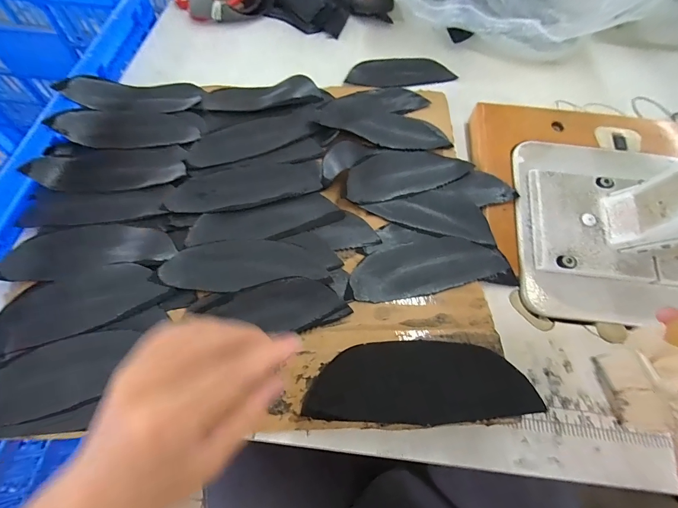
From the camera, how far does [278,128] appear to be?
0.348 m

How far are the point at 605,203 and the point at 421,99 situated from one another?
21.1 centimetres

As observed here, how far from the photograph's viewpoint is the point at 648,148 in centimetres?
34.5

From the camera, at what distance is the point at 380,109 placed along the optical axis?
367 millimetres

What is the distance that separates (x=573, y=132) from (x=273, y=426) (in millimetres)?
401

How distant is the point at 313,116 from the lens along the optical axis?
35.3cm

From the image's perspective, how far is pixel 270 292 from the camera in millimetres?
271

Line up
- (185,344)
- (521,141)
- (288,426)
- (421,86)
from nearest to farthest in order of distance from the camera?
1. (185,344)
2. (288,426)
3. (521,141)
4. (421,86)

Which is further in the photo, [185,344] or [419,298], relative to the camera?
[419,298]

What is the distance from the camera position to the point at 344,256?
0.291 meters

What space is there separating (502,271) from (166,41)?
0.486 m

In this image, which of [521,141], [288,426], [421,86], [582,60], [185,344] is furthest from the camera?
[582,60]

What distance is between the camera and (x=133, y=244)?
27.9 centimetres

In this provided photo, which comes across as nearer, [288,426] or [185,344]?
[185,344]

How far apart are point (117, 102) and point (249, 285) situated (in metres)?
0.262

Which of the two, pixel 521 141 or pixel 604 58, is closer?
pixel 521 141

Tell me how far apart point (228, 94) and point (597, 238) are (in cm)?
40.1

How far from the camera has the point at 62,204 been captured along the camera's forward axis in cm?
29.8

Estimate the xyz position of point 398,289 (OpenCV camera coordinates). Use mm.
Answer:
(50, 30, 280)

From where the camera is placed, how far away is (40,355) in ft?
0.805

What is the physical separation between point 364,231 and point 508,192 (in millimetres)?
142

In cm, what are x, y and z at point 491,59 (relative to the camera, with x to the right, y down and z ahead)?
(19.3, -24.7, 42.0)

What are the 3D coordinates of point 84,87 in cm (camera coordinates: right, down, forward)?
(-26.6, -17.4, 34.6)
